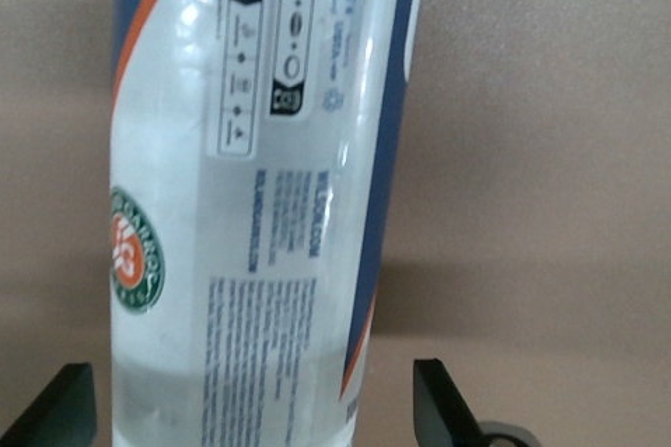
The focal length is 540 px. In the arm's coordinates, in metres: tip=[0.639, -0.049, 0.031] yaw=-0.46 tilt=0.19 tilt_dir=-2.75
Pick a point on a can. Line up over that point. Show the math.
Can: pixel (258, 187)
Spot straight below the gripper: (254, 370)
Gap right in the picture ≈ 0.010 m
Gap up in the picture ≈ 0.070 m
Picture right, in the arm's axes = (cos(yaw), sin(yaw)) = (cos(-0.46), sin(-0.46)) = (0.896, -0.444)
Picture up, in the arm's axes = (-sin(yaw), cos(yaw)) = (0.444, 0.896)
Move = gap right × picture right + gap up × picture up = 0.010 × (0.896, -0.444) + 0.070 × (0.444, 0.896) = (0.040, 0.058) m
Target = tip + move = (0.639, -0.049) + (0.040, 0.058) = (0.679, 0.009) m
Distance to move = √(0.040² + 0.058²) = 0.070 m
Lined up to begin with (within 0.02 m)? 0.070 ≥ 0.02, so no
